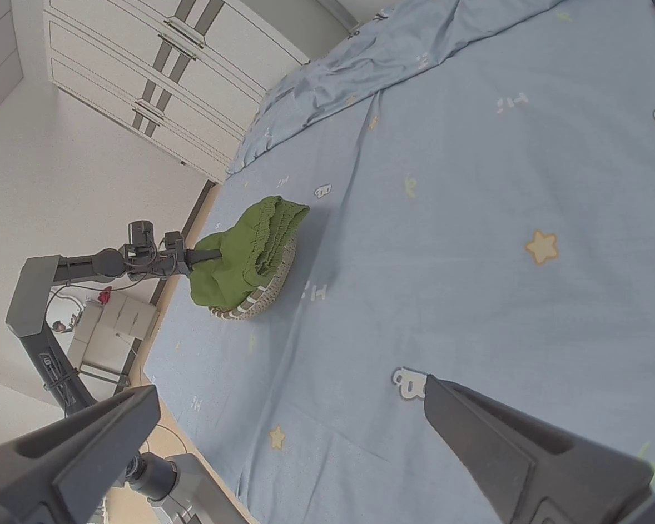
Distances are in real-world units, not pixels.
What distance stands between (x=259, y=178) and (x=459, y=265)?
0.80 metres

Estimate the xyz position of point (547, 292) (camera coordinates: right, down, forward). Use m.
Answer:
(0.220, 0.032, 0.254)

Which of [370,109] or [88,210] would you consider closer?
[370,109]

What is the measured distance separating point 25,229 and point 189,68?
9.028 feet

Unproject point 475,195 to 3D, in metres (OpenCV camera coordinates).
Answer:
(0.196, -0.085, 0.358)

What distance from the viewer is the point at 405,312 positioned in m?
0.36

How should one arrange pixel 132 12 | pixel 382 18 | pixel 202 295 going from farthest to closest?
pixel 132 12
pixel 382 18
pixel 202 295

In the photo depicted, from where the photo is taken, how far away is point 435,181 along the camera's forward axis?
0.41m

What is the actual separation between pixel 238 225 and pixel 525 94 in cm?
53.4

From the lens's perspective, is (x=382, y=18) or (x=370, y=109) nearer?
(x=370, y=109)

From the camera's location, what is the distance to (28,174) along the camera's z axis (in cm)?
206.8

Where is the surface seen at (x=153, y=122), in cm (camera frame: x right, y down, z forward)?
(-131.0, -107.2, 180.3)

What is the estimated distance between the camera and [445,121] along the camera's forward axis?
0.45 m

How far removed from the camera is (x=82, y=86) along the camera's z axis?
1.48 metres

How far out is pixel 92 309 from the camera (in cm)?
250.2

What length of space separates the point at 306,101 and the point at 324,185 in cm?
38.7

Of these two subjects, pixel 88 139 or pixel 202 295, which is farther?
pixel 88 139

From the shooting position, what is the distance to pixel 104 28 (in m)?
1.02

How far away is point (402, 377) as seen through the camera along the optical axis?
12.78 inches

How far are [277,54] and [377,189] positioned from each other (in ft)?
3.67

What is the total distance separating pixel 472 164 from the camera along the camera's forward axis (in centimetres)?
37.8

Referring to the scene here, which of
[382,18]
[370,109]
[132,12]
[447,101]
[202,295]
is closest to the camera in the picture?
[447,101]

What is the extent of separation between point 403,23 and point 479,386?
0.79 m
